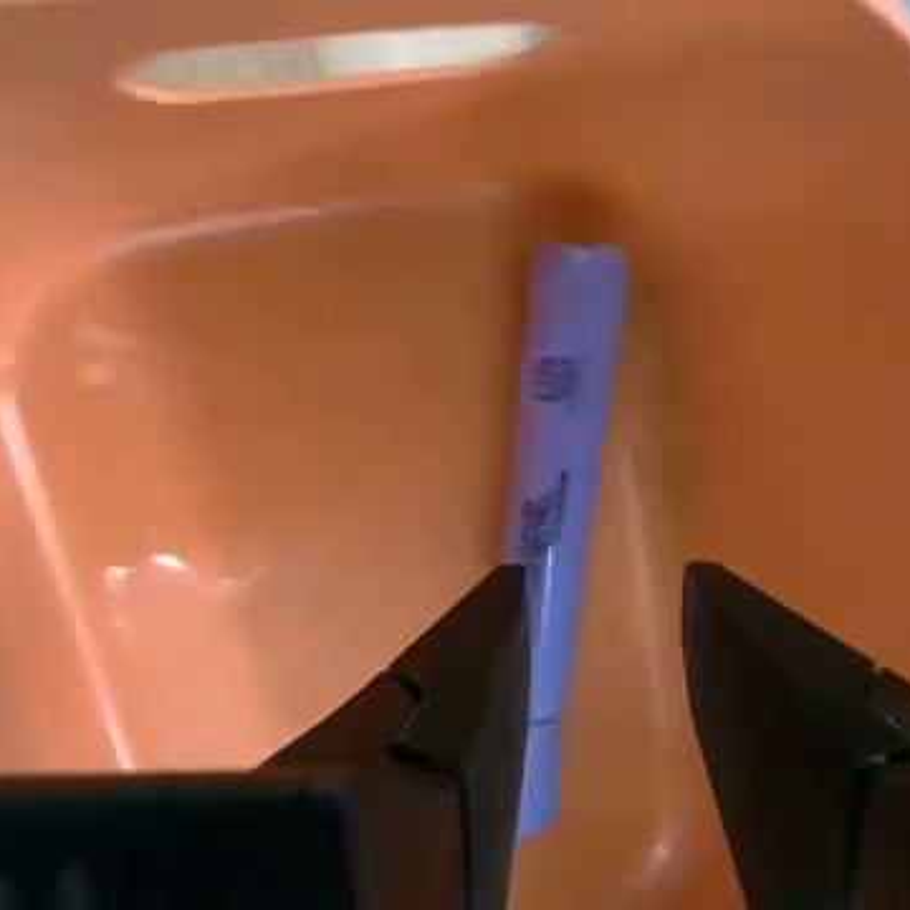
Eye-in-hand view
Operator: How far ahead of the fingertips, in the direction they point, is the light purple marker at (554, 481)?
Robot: Close to 4.9 centimeters.
